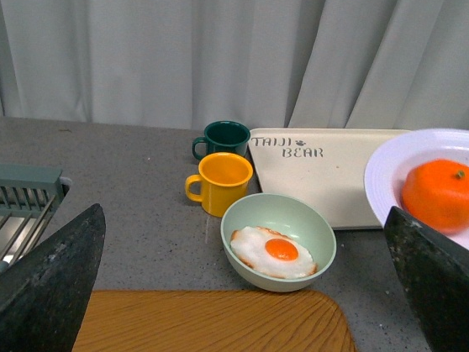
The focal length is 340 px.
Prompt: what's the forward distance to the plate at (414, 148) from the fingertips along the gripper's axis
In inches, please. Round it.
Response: 11 inches.

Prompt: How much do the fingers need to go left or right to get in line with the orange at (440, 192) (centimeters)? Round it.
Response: 22 centimeters to the right.

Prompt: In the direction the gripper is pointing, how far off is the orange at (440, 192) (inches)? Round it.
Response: 7 inches.

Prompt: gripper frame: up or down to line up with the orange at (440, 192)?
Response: Down.

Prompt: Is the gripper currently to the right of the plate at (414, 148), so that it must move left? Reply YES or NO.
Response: NO.

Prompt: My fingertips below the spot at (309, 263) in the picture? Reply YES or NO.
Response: NO.

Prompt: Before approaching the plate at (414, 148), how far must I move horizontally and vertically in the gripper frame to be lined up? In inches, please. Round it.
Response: 9 inches to the right, 5 inches down.

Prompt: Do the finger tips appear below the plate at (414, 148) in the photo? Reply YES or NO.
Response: YES.

